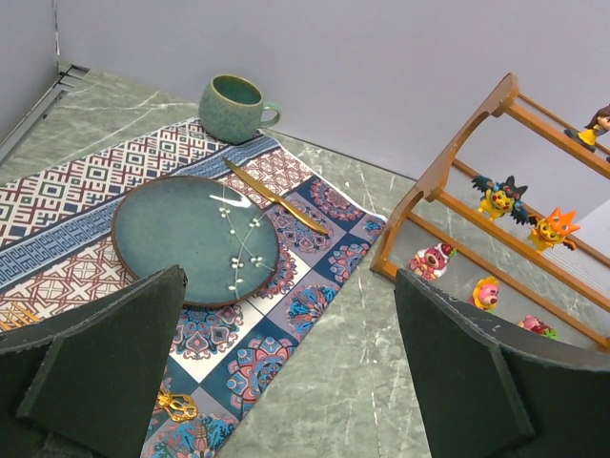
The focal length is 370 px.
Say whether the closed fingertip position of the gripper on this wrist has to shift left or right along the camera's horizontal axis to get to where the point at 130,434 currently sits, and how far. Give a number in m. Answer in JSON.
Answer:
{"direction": "left", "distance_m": 0.043}

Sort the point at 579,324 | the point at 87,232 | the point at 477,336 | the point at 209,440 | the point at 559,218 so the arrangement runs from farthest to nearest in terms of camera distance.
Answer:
the point at 579,324 > the point at 559,218 > the point at 87,232 > the point at 209,440 > the point at 477,336

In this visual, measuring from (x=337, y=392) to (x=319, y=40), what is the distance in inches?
22.10

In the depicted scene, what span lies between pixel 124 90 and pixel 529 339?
0.728 metres

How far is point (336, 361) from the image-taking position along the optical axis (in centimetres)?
47.6

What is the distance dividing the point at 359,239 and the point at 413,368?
515 mm

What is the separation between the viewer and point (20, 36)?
1.676ft

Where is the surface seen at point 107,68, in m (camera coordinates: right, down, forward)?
(-0.351, -0.292, 0.660)

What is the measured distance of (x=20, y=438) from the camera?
0.221ft

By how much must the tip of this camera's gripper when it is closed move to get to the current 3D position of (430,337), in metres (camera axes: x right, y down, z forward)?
(0.042, 0.012, -0.043)

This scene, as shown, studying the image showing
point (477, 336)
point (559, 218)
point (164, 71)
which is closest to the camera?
point (477, 336)

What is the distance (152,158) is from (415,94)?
501 mm

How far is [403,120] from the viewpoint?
76.9 cm

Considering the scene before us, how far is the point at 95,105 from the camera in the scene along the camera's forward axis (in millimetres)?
598

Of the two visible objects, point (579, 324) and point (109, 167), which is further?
point (579, 324)

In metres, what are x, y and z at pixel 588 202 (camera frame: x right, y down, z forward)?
(0.696, -0.070, 0.901)

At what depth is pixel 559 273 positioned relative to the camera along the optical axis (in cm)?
52.3

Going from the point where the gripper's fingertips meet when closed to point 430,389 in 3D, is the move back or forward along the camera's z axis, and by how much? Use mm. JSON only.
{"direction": "back", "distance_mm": 43}

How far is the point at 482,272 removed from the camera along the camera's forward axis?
0.725 metres

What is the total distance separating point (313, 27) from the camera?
628 millimetres

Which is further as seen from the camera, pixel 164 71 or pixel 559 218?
pixel 164 71

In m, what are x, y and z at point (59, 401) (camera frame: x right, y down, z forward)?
(-0.049, 0.034, 0.073)

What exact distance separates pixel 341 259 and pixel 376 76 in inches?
14.06

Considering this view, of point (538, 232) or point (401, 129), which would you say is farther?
point (401, 129)

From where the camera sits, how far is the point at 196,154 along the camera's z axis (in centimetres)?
61.5

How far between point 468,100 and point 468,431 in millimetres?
773

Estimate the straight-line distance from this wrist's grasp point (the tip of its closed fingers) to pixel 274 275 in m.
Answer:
0.376
